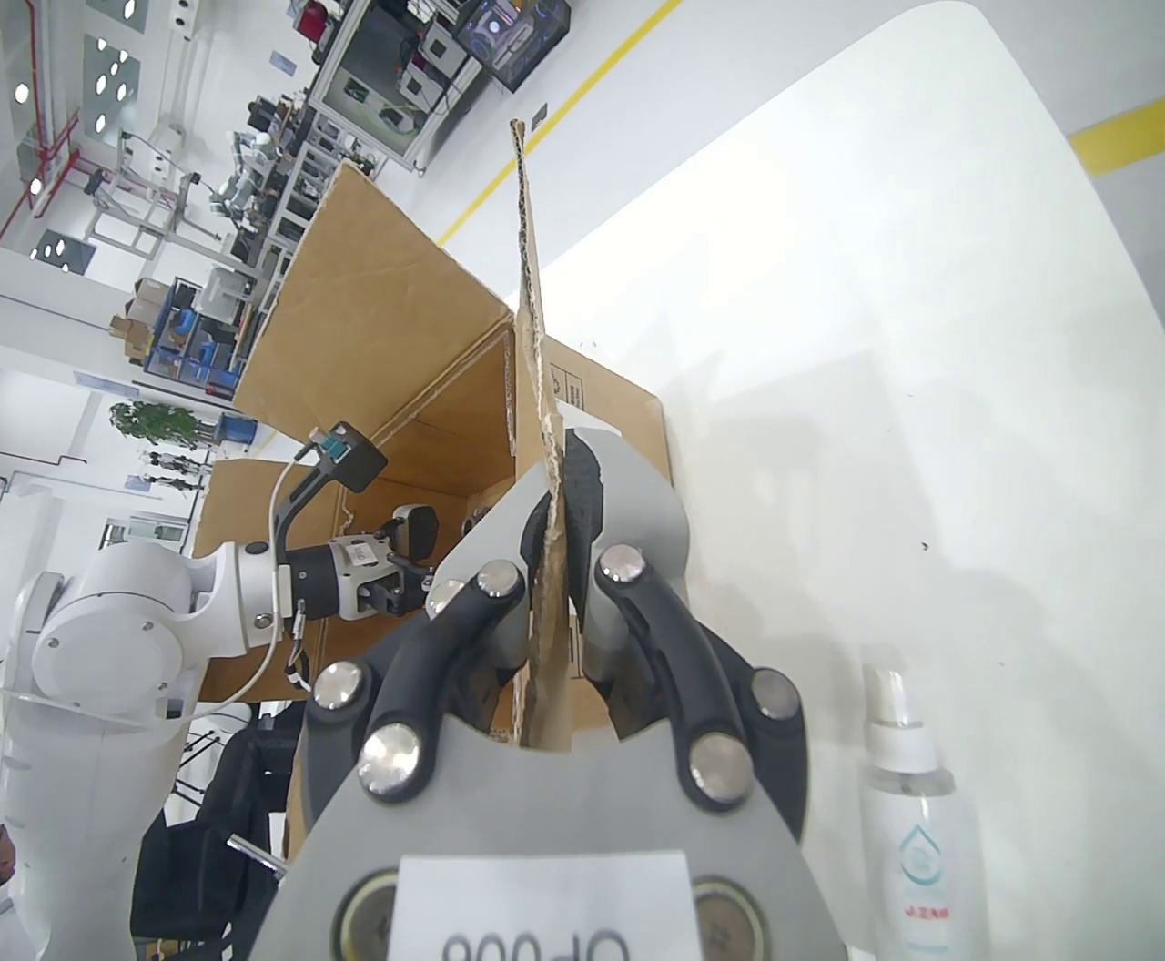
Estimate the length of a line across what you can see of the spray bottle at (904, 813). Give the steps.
Actual size ≈ 4.6 cm
Endpoints: (862, 818), (962, 808)
Size in the image = √((962 − 862)² + (818 − 808)²) = 100 px
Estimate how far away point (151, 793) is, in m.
0.28
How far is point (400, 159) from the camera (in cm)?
316.5
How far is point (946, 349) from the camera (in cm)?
23.1
